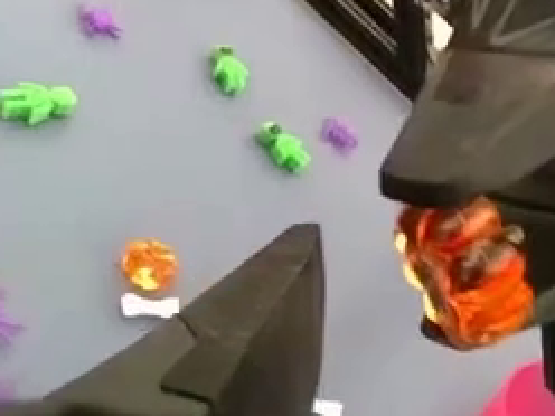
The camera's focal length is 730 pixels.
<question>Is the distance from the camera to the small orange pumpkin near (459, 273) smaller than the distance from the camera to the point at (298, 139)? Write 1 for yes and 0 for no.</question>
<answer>1</answer>
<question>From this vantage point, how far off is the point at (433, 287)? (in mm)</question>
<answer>~98 millimeters.</answer>
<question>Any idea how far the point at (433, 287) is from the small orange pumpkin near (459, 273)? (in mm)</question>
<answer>~5 millimeters.</answer>
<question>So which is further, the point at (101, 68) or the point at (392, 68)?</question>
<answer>The point at (392, 68).</answer>
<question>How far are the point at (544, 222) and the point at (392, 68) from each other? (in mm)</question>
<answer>~473 millimeters.</answer>
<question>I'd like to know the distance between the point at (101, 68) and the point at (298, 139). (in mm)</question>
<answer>~127 millimeters.</answer>
